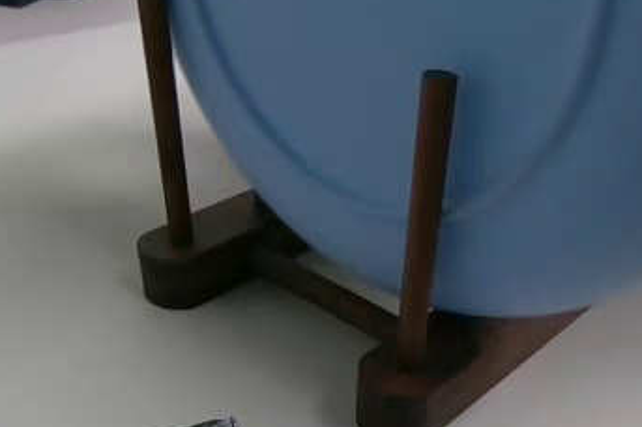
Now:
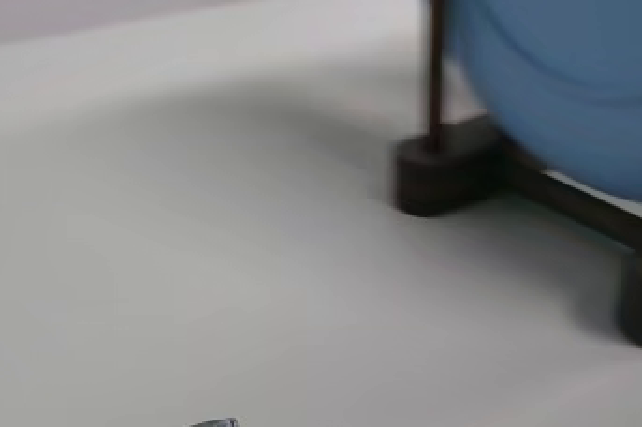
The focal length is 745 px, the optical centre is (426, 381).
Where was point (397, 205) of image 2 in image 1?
[150, 298]
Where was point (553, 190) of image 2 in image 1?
[300, 279]
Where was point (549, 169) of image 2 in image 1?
[302, 252]
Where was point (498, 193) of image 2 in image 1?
[256, 279]
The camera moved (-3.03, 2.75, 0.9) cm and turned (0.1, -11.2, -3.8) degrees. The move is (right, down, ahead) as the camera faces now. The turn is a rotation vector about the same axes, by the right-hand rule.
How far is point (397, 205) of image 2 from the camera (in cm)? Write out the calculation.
In image 1: (150, 298)
Lens distortion: small
Without the rotation = (150, 298) rotated by (-0.1, 11.2, 3.8) degrees = (312, 291)
Parallax in y = 291 - 205 = 86 px
Pixels from centre = 291 - 381 = -90 px
Depth = (focal length * move down - pixels from centre * move ahead) / parallax = (745 * 2.75 - (-90) * 0.9) / 86 = (2048.75 - (-81)) / 86 = 2129.75 / 86 = 24.8 cm
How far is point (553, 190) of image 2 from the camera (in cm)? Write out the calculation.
In image 1: (300, 279)
Lens distortion: small
Without the rotation = (300, 279) rotated by (-0.1, 11.2, 3.8) degrees = (454, 278)
Parallax in x = 454 - 553 = -99 px
Pixels from centre = 454 - 426 = 28 px
Depth = (focal length * move right - pixels from centre * move ahead) / parallax = (745 * (-3.03) - 28 * 0.9) / (-99) = (-2257.35 - 25.2) / (-99) = -2282.55 / (-99) = 23.1 cm
